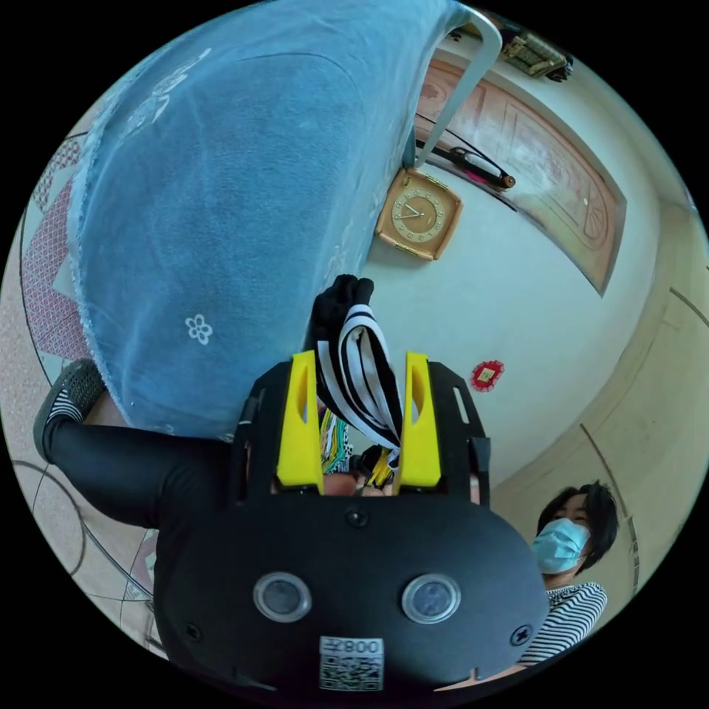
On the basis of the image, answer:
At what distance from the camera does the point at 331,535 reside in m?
0.042

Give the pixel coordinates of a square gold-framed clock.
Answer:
(418,215)

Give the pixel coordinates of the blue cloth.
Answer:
[221, 215]

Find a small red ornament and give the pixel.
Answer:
[487, 376]

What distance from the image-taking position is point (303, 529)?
43 millimetres
